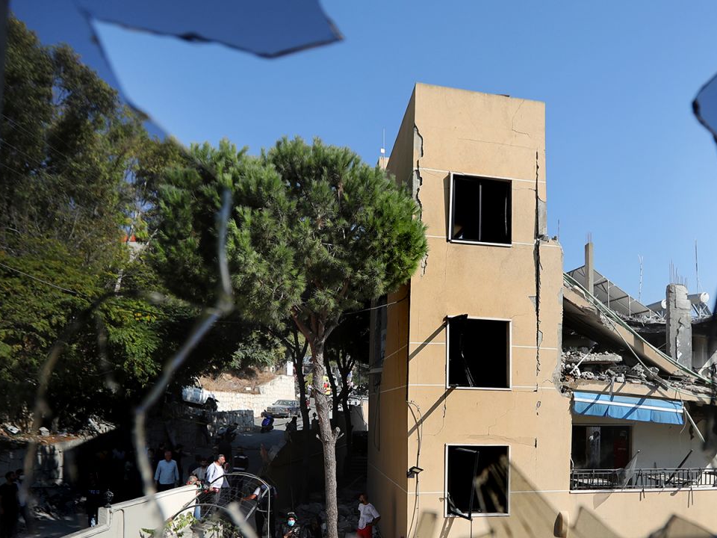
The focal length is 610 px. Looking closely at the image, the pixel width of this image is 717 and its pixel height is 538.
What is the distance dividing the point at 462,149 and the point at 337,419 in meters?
12.0

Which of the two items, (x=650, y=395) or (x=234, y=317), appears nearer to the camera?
(x=650, y=395)

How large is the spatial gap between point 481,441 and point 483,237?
11.7 ft

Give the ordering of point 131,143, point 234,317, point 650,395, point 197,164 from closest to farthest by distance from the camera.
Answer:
point 131,143, point 197,164, point 650,395, point 234,317

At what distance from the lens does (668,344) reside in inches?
459

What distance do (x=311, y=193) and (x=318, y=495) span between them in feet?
28.7

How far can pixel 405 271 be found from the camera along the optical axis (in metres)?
9.85

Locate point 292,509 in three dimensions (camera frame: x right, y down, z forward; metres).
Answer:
(-1.40, 5.13, 13.08)

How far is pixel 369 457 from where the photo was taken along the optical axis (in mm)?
14199

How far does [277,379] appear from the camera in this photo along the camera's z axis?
51.3 m

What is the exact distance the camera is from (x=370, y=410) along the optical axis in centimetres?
1440

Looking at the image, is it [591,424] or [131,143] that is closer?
[131,143]

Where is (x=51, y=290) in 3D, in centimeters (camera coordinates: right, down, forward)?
(-374, 26, 760)

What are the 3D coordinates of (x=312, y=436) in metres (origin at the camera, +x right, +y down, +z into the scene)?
(-1.24, 4.54, 16.61)

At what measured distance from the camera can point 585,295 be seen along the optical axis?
11225 millimetres

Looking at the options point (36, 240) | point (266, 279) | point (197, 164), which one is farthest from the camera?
point (266, 279)

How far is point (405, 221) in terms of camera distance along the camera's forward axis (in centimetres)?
973

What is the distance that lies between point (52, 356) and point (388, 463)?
10093mm

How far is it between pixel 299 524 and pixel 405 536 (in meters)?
3.05

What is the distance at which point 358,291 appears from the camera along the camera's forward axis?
10026 millimetres

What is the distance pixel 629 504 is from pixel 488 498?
8.46 ft

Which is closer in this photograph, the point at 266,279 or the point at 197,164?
the point at 197,164

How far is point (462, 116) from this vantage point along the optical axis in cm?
1057
